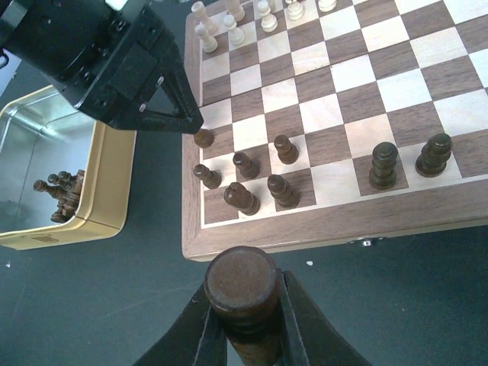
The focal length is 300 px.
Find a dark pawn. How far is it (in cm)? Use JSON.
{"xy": [431, 163], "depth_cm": 17.7}
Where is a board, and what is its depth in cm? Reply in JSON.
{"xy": [363, 74], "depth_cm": 23.6}
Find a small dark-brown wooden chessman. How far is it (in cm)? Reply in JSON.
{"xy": [287, 150], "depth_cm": 21.8}
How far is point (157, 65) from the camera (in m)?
0.180
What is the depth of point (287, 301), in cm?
6.9
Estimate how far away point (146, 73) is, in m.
0.160
